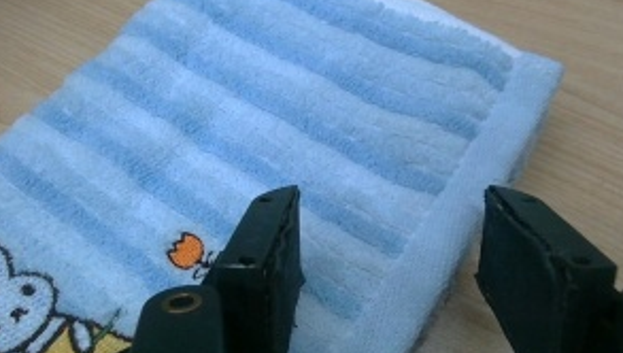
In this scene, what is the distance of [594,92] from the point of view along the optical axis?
14.3 centimetres

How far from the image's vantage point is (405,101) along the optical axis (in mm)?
125

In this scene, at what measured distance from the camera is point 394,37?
0.443 ft

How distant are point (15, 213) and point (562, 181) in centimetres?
14.7

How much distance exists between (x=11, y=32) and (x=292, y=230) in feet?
0.547

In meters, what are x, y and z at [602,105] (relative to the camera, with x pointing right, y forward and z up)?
(0.093, 0.140, 0.023)

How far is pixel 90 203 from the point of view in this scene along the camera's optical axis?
0.122 m

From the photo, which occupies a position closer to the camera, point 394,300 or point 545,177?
point 394,300

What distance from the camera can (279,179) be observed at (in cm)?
12.1

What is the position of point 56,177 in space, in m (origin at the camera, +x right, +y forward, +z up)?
(-0.066, 0.126, 0.000)

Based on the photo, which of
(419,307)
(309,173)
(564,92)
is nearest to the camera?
(419,307)

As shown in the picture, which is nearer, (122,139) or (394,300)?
(394,300)

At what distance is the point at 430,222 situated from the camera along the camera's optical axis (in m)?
0.106

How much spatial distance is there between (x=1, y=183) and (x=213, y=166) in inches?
2.13

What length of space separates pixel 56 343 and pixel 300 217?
6.1 centimetres

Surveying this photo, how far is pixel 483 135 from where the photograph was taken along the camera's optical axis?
0.373 feet

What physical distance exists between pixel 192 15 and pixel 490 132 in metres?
0.099

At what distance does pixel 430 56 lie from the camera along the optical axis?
128 millimetres

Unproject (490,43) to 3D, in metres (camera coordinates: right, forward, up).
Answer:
(0.049, 0.124, 0.037)

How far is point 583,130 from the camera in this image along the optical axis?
13.6 cm

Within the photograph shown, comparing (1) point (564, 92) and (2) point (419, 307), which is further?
(1) point (564, 92)

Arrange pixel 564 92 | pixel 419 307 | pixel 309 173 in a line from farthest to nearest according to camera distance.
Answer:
1. pixel 564 92
2. pixel 309 173
3. pixel 419 307

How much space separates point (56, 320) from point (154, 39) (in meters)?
0.085
